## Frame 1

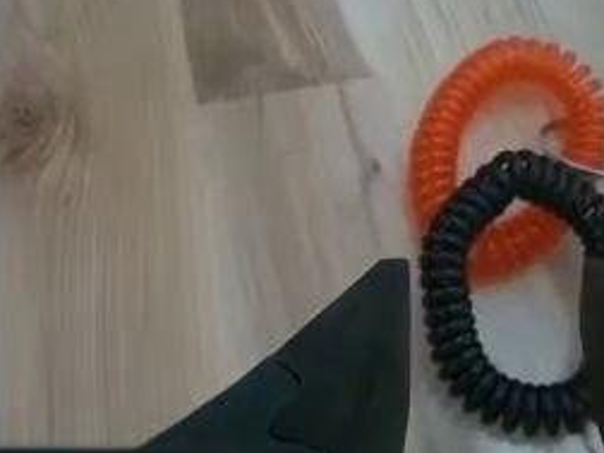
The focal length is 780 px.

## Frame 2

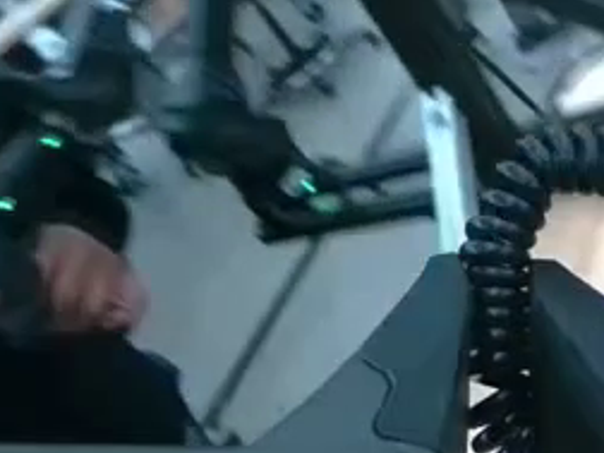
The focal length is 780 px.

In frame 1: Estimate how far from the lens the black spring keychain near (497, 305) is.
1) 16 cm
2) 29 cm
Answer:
1)
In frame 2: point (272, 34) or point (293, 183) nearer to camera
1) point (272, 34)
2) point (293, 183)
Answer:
2)
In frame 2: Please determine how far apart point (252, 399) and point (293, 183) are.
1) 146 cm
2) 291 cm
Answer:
1)
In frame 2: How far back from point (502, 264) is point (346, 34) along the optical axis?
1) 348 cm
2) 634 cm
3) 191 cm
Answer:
1)
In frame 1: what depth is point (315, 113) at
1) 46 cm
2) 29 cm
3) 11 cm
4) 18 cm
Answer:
4)
